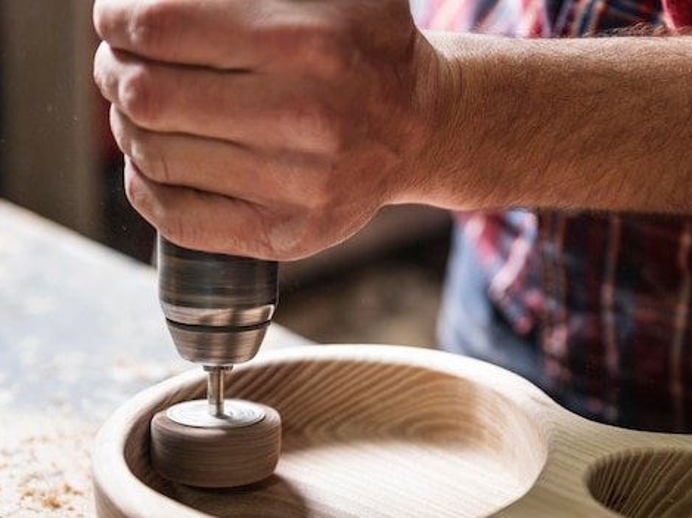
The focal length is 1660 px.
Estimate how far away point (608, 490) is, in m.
0.546
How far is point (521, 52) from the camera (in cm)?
58.8
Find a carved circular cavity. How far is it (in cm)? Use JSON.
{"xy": [372, 449], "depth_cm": 61.4}
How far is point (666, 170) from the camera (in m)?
0.612
